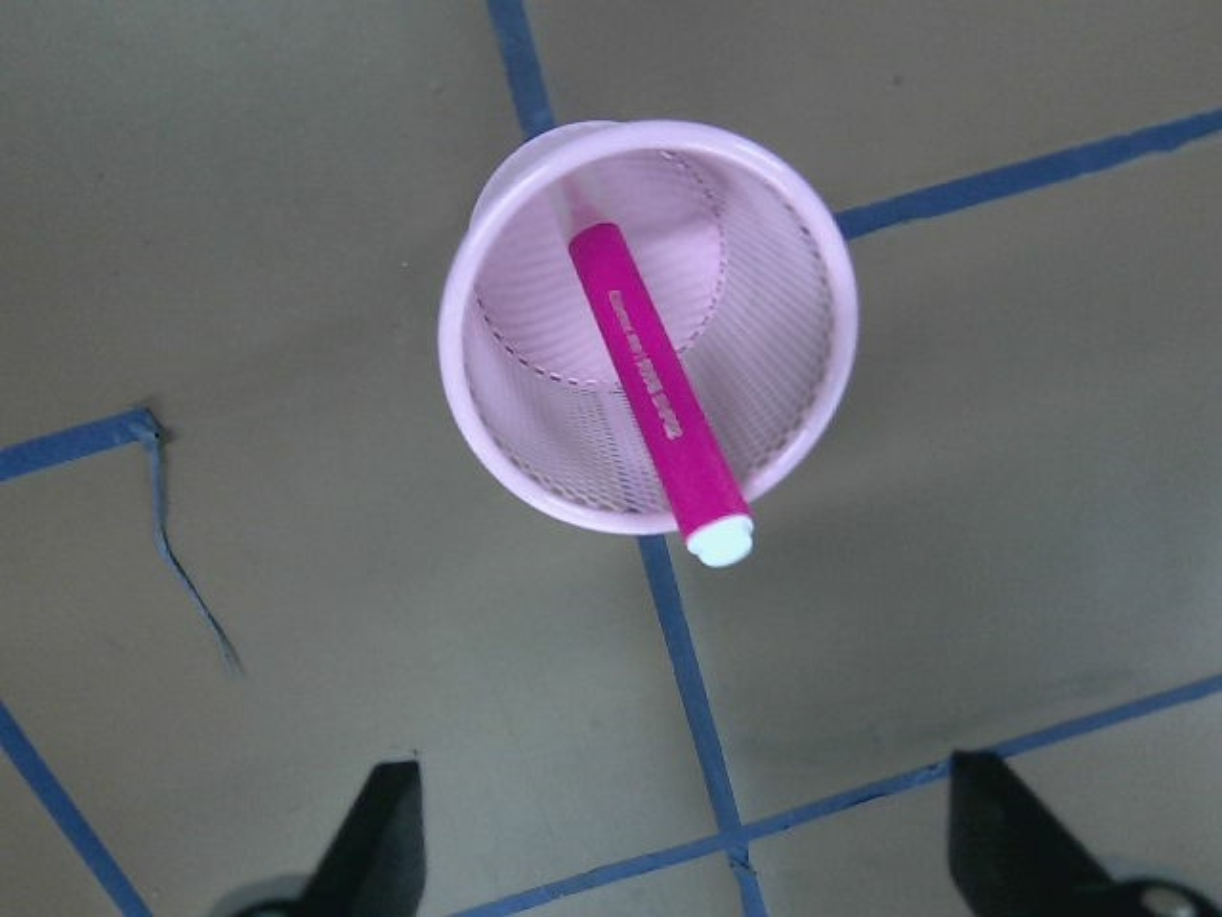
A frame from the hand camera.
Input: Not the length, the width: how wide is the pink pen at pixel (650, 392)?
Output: 14 mm
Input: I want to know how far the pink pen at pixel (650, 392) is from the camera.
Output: 206 mm
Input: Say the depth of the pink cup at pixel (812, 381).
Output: 203 mm
